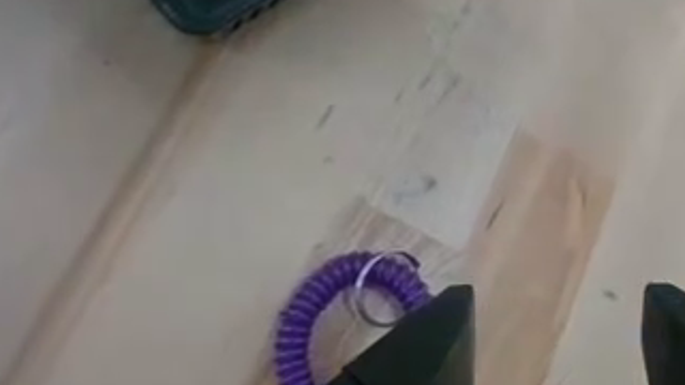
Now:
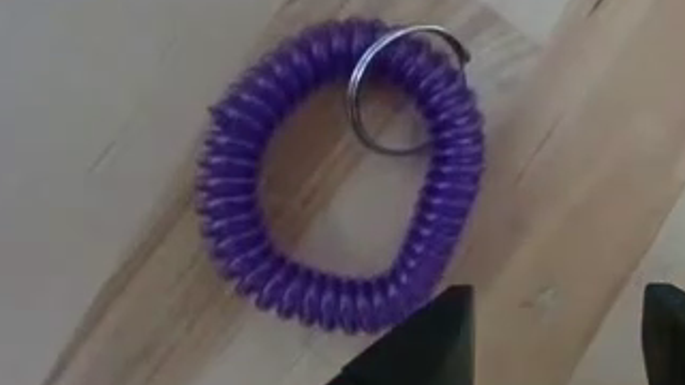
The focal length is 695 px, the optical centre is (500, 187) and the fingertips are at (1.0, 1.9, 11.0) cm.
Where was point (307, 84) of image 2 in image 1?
[331, 291]
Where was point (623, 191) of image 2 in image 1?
[528, 332]
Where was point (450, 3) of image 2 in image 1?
[405, 236]
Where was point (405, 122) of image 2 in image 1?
[390, 306]
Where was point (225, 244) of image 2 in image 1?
out of view
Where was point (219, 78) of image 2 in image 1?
[281, 295]
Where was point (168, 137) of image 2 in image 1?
[255, 333]
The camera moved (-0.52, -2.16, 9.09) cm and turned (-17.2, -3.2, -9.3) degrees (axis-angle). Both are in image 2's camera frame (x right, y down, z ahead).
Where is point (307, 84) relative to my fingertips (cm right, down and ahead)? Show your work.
In image 1: (331, 291)
Lens distortion: small
With the camera's turn undone = (331, 291) rotated by (17.2, 3.2, 9.3) degrees = (373, 56)
Parallax in x = 373 - 307 = 66 px
Pixels from centre = 373 - 500 = -127 px
Depth = (focal length × move right - pixels from centre × move ahead) / parallax = (695 × (-0.52) - (-127) × 9.09) / 66 = (-361.4 - (-1154.43)) / 66 = 793.03 / 66 = 12.0 cm
Right of the camera = (x - centre x) × depth / focal length = (307 - 500) × 12.0 / 695 = -3.3 cm
Down from the camera = (y - centre y) × depth / focal length = (84 - 187) × 12.0 / 695 = -1.8 cm
From the fingertips = (right, down, depth) - fingertips = (-3.3, -1.8, 12.0) - (1.0, 1.9, 11.0) = (-4.3, -3.7, 1.0) cm
Would the fingertips close on that exact spot? no
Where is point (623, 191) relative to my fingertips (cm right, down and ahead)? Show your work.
In image 1: (528, 332)
Lens distortion: small
With the camera's turn undone = (528, 332) rotated by (17.2, 3.2, 9.3) degrees = (560, 128)
Parallax in x = 560 - 623 = -63 px
Pixels from centre = 560 - 500 = 60 px
Depth = (focal length × move right - pixels from centre × move ahead) / parallax = (695 × (-0.52) - 60 × 9.09) / (-63) = (-361.4 - 545.4) / (-63) = -906.8 / (-63) = 14.4 cm
Right of the camera = (x - centre x) × depth / focal length = (623 - 500) × 14.4 / 695 = 2.5 cm
Down from the camera = (y - centre y) × depth / focal length = (191 - 187) × 14.4 / 695 = 0.1 cm
From the fingertips = (right, down, depth) - fingertips = (2.5, 0.1, 14.4) - (1.0, 1.9, 11.0) = (1.5, -1.8, 3.4) cm
Would the fingertips close on that exact spot? no
